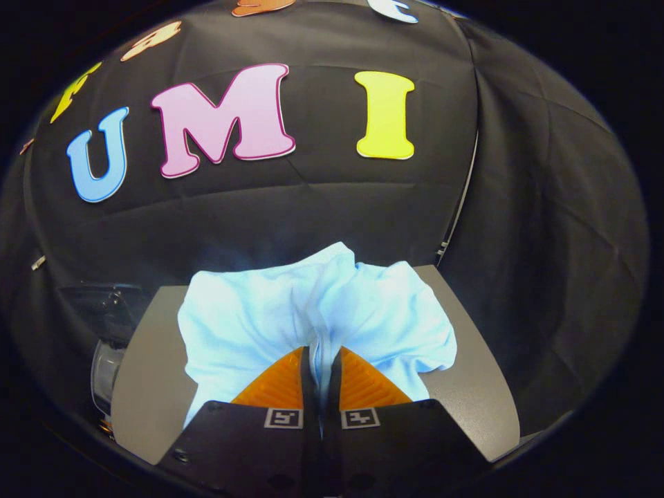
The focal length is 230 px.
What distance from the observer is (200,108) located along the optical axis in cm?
36.3

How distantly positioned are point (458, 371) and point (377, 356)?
0.082m

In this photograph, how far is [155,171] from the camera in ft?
1.379

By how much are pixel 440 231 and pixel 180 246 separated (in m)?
0.830

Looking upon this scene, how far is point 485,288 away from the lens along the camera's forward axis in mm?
622

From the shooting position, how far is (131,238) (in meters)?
0.497

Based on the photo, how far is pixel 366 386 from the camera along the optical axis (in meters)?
0.087

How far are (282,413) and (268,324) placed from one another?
113 millimetres

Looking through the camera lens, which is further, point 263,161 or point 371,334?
point 263,161

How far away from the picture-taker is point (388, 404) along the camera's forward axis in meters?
0.071

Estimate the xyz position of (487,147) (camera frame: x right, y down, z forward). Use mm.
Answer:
(487, -369, 515)

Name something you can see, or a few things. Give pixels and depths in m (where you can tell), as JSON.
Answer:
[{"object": "washing machine", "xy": [104, 366]}, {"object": "light blue garment", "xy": [263, 311], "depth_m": 0.178}, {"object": "black cloth wall", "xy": [540, 242]}]

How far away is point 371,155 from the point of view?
524mm

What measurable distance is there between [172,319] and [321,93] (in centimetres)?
57.5

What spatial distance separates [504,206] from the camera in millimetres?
526

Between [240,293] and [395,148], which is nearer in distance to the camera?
[240,293]

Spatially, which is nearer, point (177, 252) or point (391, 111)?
point (391, 111)

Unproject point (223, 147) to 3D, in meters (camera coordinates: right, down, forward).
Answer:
(-0.252, -0.278, 0.441)
